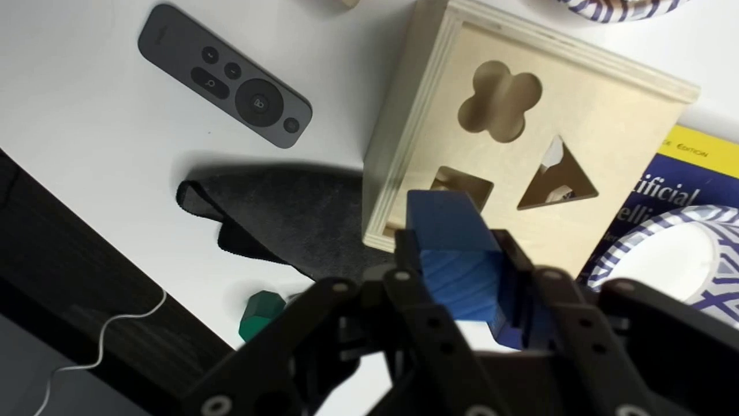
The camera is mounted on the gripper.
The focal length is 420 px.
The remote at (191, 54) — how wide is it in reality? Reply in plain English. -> Width-wise, the remote at (191, 54) comes in at 4.6 centimeters.
